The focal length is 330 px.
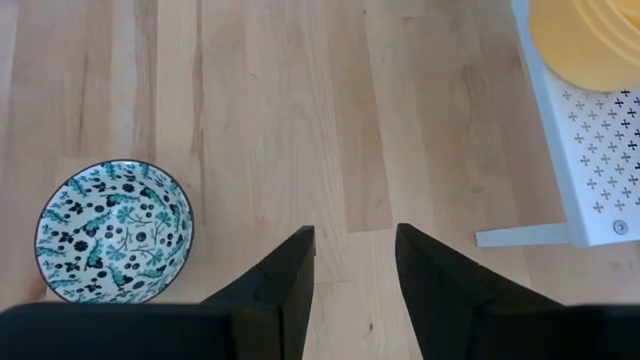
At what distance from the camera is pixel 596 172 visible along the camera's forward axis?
21.7 cm

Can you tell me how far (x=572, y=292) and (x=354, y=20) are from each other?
15.12 inches

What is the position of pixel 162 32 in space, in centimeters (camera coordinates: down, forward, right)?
(-16.4, 35.2, -17.5)

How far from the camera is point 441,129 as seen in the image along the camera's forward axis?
363 mm

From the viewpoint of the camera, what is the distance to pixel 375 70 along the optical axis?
0.369m

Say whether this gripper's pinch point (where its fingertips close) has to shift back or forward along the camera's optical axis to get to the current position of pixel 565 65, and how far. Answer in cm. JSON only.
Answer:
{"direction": "forward", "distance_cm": 9.8}

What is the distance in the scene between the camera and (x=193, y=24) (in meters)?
0.358

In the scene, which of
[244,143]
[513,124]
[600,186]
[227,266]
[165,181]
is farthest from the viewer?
[513,124]

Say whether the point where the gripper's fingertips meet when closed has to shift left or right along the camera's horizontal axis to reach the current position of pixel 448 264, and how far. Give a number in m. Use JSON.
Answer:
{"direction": "right", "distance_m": 0.019}

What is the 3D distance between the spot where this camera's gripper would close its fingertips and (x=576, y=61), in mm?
196

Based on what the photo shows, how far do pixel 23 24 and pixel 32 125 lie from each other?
0.376ft

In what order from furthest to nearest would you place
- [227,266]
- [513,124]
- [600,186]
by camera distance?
1. [513,124]
2. [227,266]
3. [600,186]

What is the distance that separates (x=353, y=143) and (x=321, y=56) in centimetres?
10.8

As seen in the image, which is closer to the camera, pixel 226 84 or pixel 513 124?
pixel 226 84

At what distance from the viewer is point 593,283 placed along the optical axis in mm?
343

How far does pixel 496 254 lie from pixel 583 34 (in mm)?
225

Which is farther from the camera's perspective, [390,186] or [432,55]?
[432,55]

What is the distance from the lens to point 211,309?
0.035m

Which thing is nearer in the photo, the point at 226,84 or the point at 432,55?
the point at 226,84

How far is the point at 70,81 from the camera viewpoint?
1.083ft

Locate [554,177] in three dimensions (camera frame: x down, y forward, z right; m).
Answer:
(-0.006, 0.364, 0.264)

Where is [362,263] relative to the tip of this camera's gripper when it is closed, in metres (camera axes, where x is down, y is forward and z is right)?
(0.062, 0.214, 0.030)

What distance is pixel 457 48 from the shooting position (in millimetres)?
387

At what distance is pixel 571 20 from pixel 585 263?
0.278 m

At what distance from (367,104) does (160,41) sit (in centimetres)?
23.6

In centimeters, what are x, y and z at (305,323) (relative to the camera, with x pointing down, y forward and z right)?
(3.7, 8.5, -0.4)

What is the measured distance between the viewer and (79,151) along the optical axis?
317 mm
